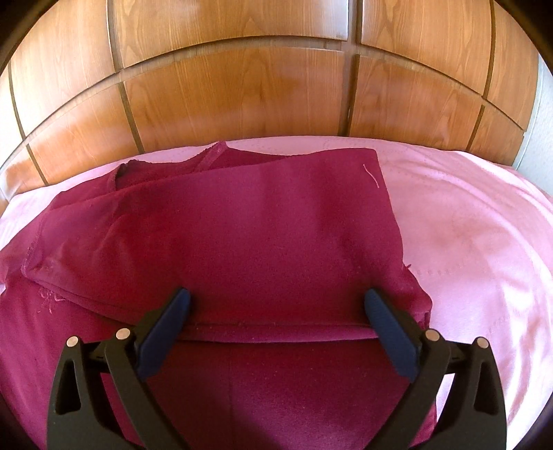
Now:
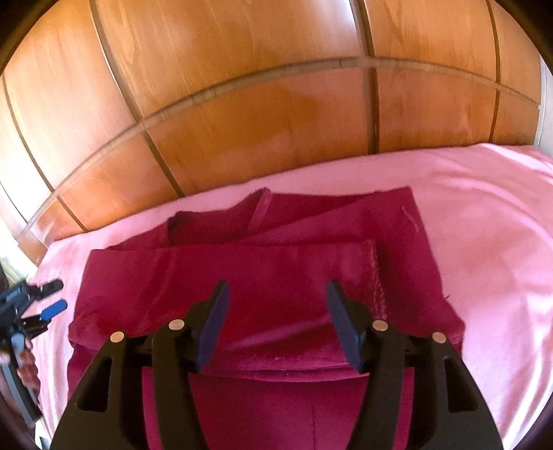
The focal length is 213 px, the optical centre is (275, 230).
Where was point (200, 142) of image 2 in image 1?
[170, 100]
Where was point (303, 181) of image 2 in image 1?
[264, 147]
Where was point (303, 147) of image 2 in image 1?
[271, 119]
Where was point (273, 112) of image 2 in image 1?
[247, 79]
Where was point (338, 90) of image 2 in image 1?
[317, 69]
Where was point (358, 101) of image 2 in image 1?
[336, 83]
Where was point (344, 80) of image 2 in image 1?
[325, 60]
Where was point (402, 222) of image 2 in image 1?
[362, 179]
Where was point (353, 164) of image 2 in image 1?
[319, 140]
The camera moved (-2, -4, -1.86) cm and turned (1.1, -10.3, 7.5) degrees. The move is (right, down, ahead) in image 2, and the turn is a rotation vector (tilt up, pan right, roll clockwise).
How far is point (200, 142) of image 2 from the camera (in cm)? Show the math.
Match in image 1: (170, 100)
Lens distortion: too large to triangulate
Estimated depth ≈ 32.0 cm
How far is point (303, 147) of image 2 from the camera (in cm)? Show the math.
Match in image 1: (271, 119)
Lens distortion: too large to triangulate
Estimated depth ≈ 34.3 cm
